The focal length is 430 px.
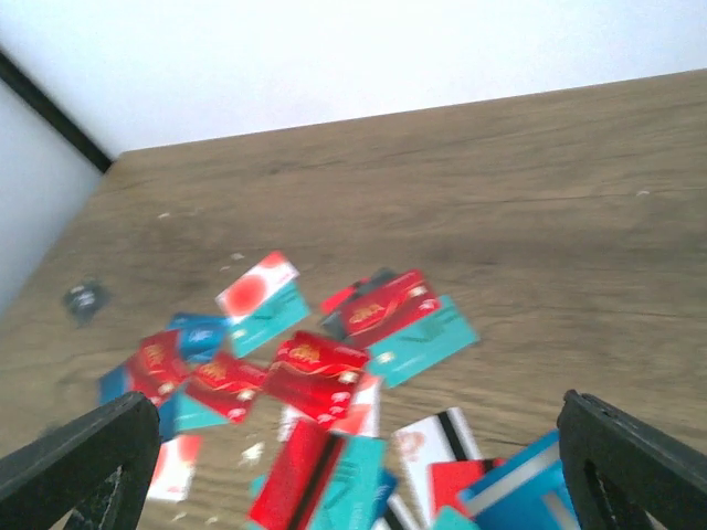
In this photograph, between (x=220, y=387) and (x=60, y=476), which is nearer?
(x=60, y=476)

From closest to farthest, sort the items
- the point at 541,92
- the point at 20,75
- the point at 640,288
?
the point at 640,288
the point at 541,92
the point at 20,75

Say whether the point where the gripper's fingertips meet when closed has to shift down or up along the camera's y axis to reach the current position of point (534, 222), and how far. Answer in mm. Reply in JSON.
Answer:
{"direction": "up", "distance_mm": 75}

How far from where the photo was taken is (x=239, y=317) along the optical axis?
0.465 meters

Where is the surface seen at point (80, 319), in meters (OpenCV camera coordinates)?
(-0.354, 0.071, 0.558)

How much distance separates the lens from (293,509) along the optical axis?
0.331m

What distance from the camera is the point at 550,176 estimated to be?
43.0 cm

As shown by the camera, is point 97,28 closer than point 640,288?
No

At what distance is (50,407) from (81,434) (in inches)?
20.74

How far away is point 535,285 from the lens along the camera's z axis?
1.213ft

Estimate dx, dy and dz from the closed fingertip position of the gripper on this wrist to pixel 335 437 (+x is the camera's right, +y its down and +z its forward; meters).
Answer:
(-0.015, 0.107, 0.257)

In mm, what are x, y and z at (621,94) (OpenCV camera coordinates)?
(292, -184, 461)

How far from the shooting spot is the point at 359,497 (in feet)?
1.050

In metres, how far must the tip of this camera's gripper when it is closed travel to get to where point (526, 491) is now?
0.252

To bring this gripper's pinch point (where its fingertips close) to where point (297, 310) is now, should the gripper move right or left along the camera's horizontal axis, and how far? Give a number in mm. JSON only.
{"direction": "left", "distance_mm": 57}

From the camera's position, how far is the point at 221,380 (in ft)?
1.394

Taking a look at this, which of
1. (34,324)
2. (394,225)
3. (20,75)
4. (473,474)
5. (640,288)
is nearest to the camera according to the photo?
(473,474)

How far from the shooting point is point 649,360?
0.307m

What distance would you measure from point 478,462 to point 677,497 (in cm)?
27.2

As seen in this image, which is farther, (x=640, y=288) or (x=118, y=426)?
(x=640, y=288)

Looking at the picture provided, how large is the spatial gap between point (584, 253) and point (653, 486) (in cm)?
34.6

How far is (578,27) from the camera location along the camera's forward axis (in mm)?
442

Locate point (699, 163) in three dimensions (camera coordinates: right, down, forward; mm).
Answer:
(312, -90, 381)

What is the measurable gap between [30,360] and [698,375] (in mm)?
698

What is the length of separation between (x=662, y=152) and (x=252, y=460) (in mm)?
467

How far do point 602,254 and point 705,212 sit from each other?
0.288 feet

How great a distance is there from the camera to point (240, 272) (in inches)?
19.90
